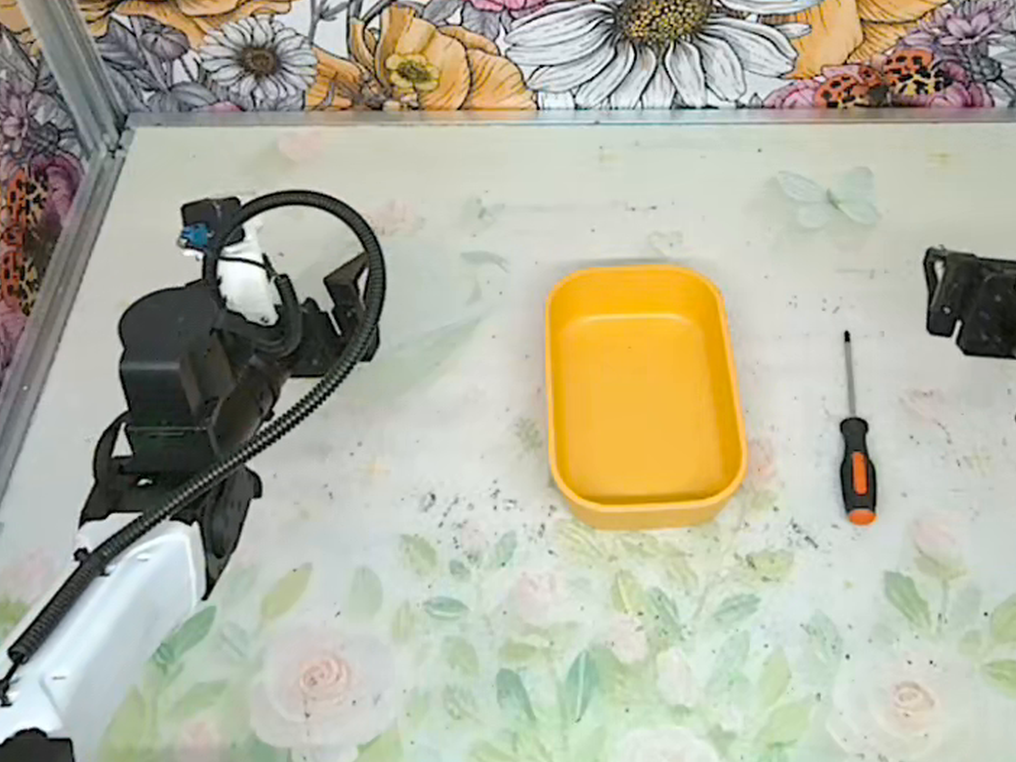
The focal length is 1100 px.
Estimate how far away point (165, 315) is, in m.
0.66
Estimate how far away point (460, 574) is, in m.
0.91
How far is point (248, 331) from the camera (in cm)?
74.7
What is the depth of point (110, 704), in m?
0.52
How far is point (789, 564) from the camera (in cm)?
91.0
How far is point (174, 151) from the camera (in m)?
1.23
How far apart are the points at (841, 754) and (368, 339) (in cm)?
49.5
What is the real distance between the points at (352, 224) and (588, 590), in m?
0.41
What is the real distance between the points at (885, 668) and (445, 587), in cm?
35.4
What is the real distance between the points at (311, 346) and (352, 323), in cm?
3.2
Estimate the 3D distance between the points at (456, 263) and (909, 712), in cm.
57.5
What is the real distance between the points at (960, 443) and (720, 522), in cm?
23.5
